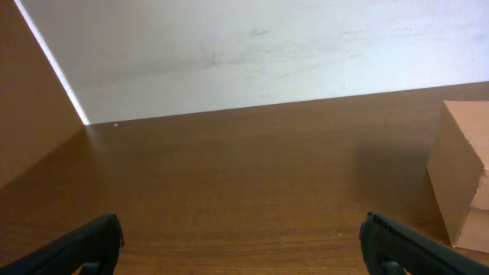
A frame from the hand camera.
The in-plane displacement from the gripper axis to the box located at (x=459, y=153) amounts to 8.5 inches right and 2.0 inches down.
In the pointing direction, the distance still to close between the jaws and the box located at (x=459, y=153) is 5.7 inches.
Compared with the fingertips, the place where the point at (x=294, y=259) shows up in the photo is lower.
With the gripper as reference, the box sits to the right.
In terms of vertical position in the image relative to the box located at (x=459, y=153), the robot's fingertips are further down.
